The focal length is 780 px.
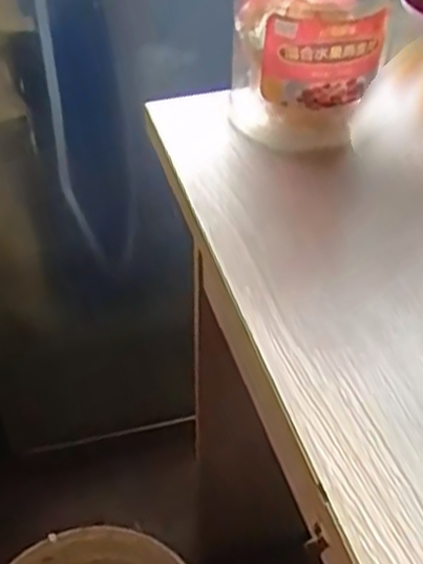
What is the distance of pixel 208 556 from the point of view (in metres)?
1.10

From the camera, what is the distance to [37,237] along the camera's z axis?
1521 millimetres

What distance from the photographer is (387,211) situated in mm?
592

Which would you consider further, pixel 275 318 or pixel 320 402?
pixel 275 318

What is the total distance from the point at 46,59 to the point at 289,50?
2.012ft

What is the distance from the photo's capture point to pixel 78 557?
94.3cm

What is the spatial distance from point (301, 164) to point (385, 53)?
112 millimetres

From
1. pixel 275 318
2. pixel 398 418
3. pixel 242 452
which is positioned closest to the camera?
pixel 398 418

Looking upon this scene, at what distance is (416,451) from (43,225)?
1.18 meters

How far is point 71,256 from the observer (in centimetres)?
155.0

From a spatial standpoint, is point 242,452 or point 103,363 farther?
point 103,363

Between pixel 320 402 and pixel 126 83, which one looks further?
pixel 126 83

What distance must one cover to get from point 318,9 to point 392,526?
1.197ft

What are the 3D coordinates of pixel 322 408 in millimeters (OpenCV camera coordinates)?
(62, 70, 428)

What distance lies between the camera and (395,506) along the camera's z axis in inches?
15.29

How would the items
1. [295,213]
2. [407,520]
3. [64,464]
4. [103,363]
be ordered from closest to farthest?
[407,520], [295,213], [64,464], [103,363]

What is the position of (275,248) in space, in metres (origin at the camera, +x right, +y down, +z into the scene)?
(0.046, -0.024, 0.557)

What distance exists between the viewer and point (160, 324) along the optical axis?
1.40 meters

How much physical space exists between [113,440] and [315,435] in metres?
0.84

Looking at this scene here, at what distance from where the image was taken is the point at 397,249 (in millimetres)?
547

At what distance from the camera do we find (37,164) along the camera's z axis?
1.36 meters

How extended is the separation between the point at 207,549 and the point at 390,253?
2.314 ft

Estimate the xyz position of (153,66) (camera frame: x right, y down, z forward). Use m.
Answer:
(-0.091, -0.344, 1.271)
